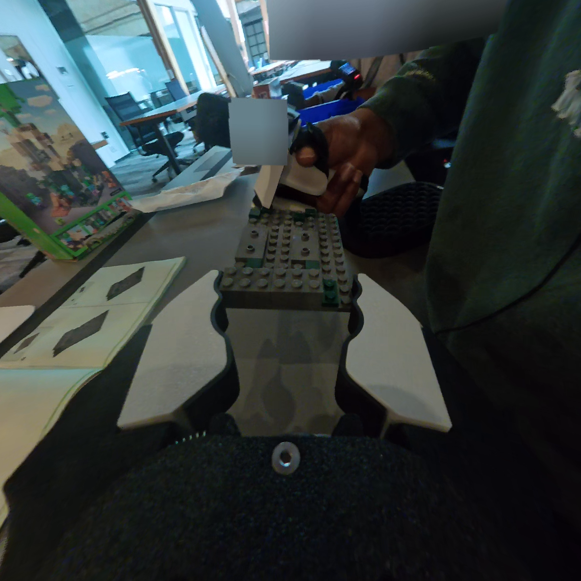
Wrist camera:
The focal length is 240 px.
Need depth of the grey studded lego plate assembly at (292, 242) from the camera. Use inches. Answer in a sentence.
It's about 5.9 inches away.

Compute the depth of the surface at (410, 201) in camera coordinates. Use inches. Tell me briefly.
Approximately 13.7 inches.

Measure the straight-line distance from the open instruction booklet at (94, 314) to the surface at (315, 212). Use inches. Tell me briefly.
Around 13.7 inches, point to point.

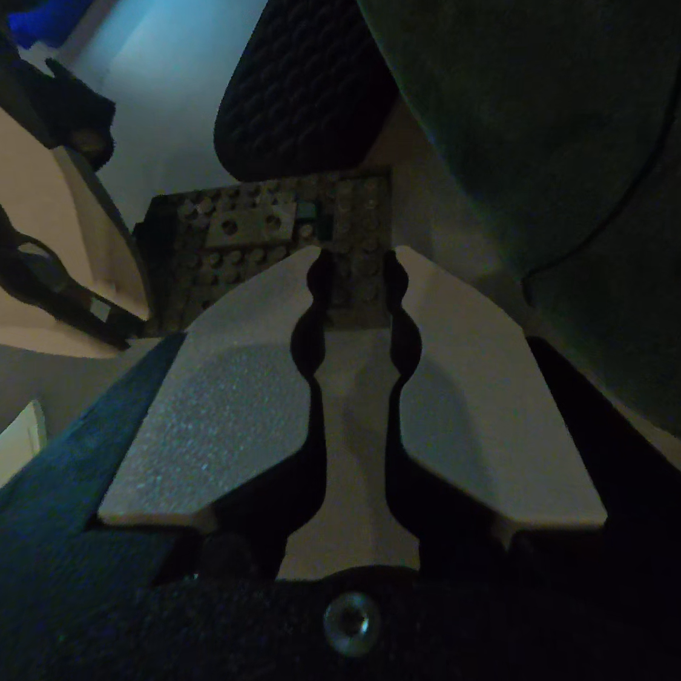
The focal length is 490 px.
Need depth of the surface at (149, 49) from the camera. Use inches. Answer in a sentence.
It's about 16.3 inches away.

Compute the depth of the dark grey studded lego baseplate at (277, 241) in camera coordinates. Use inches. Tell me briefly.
Approximately 5.9 inches.

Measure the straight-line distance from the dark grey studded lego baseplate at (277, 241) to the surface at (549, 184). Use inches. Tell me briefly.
Around 3.2 inches, point to point.

